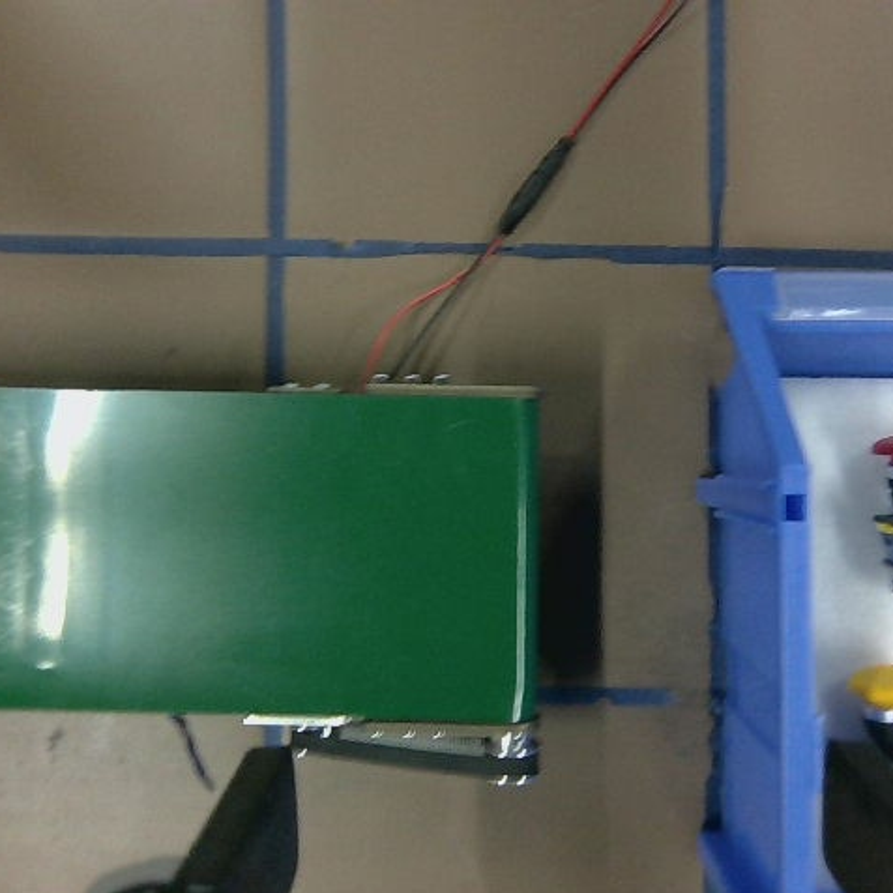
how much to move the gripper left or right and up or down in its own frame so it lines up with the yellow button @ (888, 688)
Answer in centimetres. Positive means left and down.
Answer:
[-18, 8]
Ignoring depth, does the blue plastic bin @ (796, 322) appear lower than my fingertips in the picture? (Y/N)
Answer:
N
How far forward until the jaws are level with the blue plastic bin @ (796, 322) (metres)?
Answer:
0.25
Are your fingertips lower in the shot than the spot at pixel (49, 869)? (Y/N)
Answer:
N
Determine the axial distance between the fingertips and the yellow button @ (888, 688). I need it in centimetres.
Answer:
25
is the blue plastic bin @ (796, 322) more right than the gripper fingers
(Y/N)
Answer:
Y
